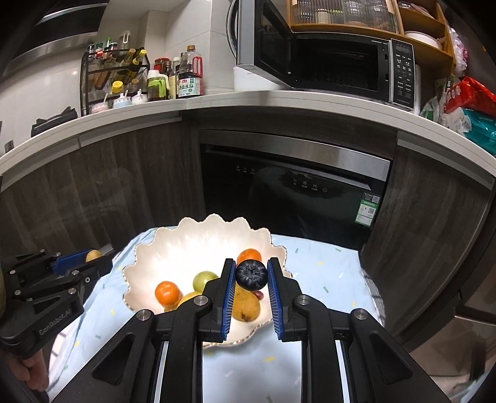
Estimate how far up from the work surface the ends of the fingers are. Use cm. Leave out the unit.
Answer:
19.2
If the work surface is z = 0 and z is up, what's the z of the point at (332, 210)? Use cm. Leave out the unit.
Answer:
5.0
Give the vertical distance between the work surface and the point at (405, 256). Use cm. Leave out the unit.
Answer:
0.0
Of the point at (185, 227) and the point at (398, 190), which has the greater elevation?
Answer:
point at (398, 190)
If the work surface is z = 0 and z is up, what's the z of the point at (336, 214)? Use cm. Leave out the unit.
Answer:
4.3
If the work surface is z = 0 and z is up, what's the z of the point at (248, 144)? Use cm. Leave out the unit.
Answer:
17.1
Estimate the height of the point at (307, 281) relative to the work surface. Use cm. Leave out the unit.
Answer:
0.0
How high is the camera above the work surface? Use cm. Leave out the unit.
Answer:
29.4
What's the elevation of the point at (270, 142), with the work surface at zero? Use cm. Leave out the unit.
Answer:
18.7
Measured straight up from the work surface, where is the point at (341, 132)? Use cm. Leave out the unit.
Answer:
24.7
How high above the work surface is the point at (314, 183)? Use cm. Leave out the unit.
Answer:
10.8
